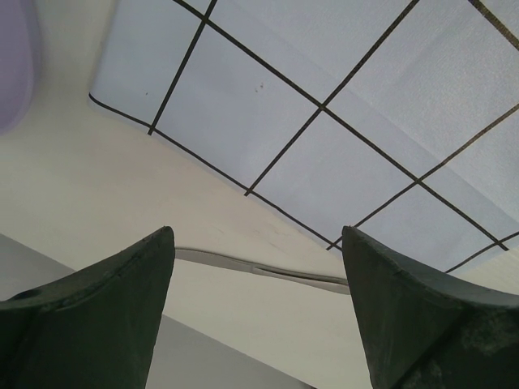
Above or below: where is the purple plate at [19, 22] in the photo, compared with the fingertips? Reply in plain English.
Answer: The purple plate at [19, 22] appears above the fingertips in the photo.
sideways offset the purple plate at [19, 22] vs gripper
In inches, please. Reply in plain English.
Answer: The horizontal offset in the image from the tool tip to the purple plate at [19, 22] is 5.8 inches to the left.
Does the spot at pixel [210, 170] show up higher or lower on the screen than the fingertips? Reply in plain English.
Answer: In the photo, the spot at pixel [210, 170] appears higher than the fingertips.
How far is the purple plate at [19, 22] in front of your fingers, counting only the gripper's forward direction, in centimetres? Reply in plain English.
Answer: Along where the gripper points, the separation between its tips and the purple plate at [19, 22] is 12.5 centimetres.
